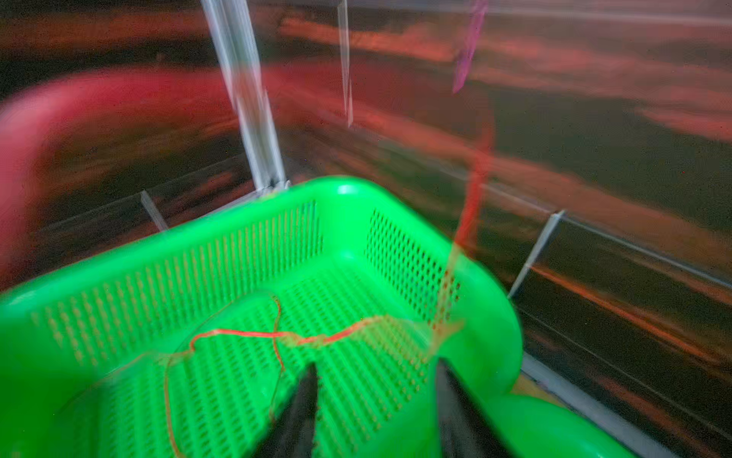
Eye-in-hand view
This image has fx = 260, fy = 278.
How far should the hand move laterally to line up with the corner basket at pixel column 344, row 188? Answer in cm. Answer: 3.4cm to the left
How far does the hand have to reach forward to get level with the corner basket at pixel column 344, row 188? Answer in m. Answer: 0.234m
